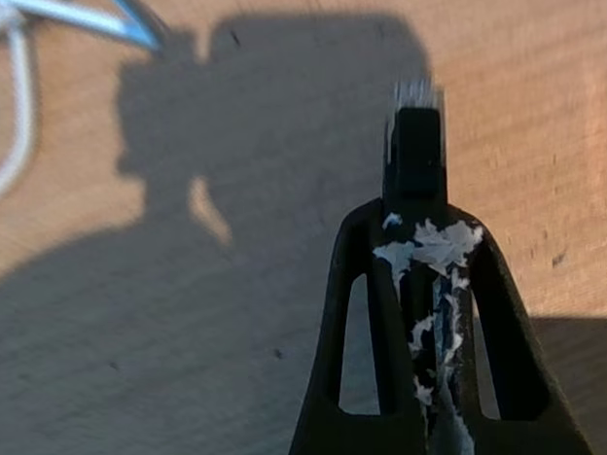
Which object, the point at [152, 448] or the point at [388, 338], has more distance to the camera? The point at [152, 448]
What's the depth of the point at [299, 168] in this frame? 15.4 cm
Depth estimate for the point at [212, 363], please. 14.9 cm
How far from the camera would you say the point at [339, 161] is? 15.5 cm
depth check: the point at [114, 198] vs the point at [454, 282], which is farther The point at [114, 198]
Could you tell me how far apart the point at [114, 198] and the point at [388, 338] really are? 9.1 cm
